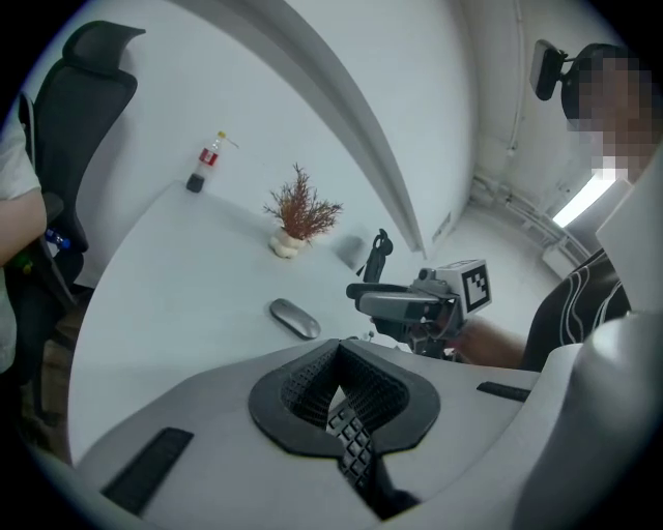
<question>Depth ordering question: the mouse seen at (294,319) in front of the small bottle seen at (206,159) relative to the camera? Yes or no?</question>
<answer>yes</answer>
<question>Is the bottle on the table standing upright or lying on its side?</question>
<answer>Standing upright</answer>
<question>Which is nearer to the camera, would you say: the surface at (387,214) or the surface at (243,304)?</question>
<answer>the surface at (243,304)</answer>
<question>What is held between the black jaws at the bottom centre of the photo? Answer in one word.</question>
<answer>Nothing</answer>
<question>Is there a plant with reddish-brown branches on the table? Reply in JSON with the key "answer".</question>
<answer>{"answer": "yes"}</answer>
<question>Give the 3D distance separating the surface at (393,353) and the mouse seen at (294,319). Roughly is fine.</question>
<answer>approx. 0.22 m</answer>
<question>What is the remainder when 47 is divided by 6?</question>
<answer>The remainder is 5.</answer>
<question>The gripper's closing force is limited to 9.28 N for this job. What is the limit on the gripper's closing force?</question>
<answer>The closing force is limited to 9.28 N.</answer>
